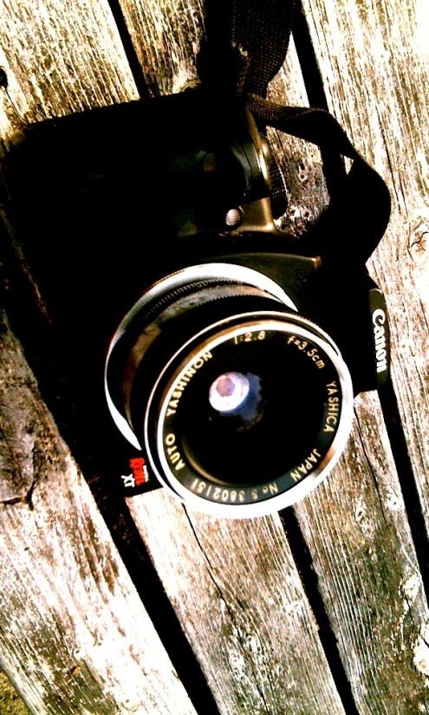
* **the black woven strap at (349, 193) depth:** 226 millimetres
* **the point at (370, 6) z distance from camera:** 236 millimetres
* **camera range to the point at (20, 87):** 211 millimetres
* **greater camera distance (the point at (56, 23), the point at (204, 603)):** The point at (204, 603)
